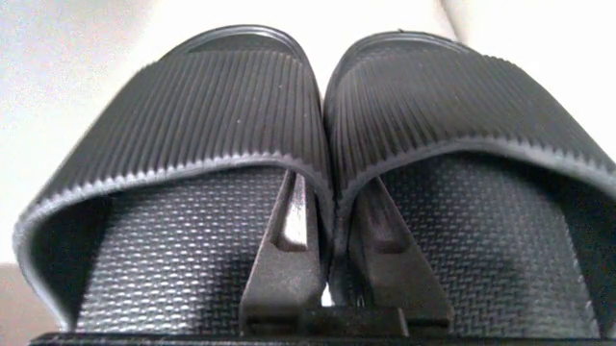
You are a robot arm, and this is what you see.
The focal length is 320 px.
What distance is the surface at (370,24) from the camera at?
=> 24.7 centimetres
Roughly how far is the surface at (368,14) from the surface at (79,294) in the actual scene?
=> 25.0 centimetres
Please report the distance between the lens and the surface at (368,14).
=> 24.5 centimetres
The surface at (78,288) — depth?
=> 11.1 centimetres
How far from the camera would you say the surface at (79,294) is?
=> 11.1 centimetres
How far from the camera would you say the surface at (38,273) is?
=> 9.6 centimetres
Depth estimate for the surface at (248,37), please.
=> 16.4 centimetres
